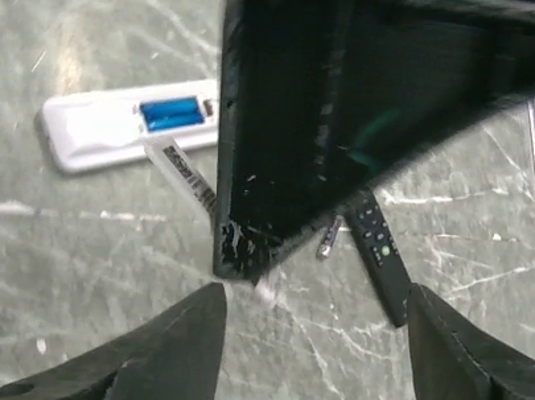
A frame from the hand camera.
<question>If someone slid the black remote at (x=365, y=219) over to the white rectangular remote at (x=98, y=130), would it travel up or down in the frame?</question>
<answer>Up</answer>
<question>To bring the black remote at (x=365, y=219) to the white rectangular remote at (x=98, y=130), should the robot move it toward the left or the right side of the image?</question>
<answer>Left</answer>
